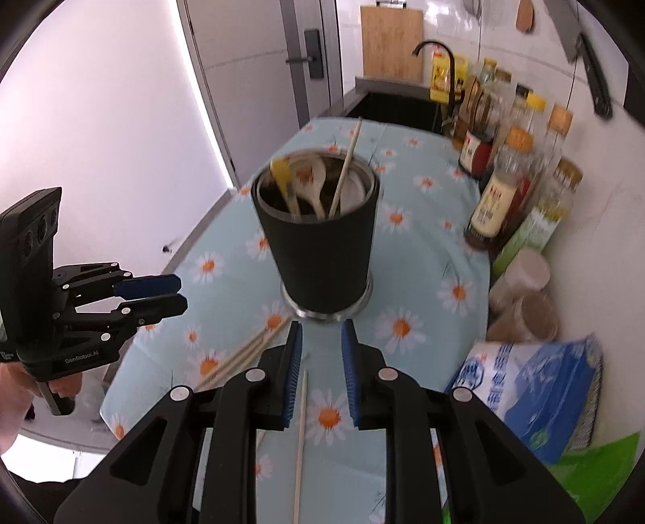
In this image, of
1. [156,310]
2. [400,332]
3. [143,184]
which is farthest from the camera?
[143,184]

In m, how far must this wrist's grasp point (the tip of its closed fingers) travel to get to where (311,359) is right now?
0.156

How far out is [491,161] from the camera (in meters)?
0.354

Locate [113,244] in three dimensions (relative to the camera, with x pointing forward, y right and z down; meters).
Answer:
(1.057, -1.190, -0.130)

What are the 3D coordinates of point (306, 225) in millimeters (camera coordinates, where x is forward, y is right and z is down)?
(169, -9, -28)

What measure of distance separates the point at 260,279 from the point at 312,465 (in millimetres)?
248

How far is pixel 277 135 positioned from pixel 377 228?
4.100ft

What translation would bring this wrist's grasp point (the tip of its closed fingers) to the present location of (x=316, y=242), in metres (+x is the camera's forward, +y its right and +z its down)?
(0.053, -0.004, -0.055)

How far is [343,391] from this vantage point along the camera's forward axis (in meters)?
0.243

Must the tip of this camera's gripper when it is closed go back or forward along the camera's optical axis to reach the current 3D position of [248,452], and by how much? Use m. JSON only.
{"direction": "back", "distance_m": 0.081}

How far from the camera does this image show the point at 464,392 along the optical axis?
6.5cm

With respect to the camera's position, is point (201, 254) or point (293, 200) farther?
point (201, 254)

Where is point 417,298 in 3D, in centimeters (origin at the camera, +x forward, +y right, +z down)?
(29.9, 12.5, 4.0)

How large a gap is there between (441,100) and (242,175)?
1.436m

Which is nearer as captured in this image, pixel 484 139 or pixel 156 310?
pixel 156 310

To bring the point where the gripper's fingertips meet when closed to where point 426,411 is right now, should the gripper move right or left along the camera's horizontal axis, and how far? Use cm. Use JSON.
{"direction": "right", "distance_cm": 3.1}

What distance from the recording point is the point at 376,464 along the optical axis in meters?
0.191

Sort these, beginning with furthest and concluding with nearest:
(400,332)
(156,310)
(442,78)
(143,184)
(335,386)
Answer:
(143,184) > (442,78) > (400,332) > (335,386) > (156,310)

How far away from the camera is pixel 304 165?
22.5cm

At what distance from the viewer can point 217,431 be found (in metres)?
0.052

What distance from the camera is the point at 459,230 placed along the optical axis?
357mm

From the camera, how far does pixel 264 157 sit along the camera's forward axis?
1.501 metres

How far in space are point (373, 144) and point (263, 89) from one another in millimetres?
981

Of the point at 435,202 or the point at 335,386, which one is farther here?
the point at 435,202

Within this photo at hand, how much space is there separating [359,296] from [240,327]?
0.154m

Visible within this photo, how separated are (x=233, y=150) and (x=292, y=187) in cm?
160.3

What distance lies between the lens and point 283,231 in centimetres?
18.1
